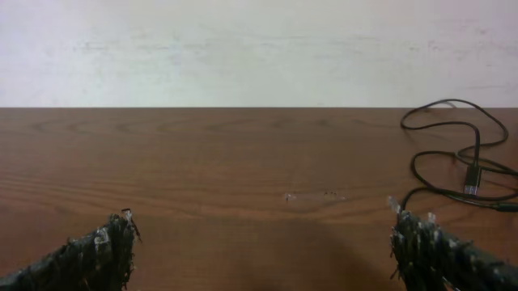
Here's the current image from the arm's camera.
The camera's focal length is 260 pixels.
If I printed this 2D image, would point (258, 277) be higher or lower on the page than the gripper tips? lower
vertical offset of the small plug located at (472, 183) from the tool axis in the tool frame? down 13.1 cm
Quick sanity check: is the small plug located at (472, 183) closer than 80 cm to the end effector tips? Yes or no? yes
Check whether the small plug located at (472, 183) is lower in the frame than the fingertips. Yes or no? no
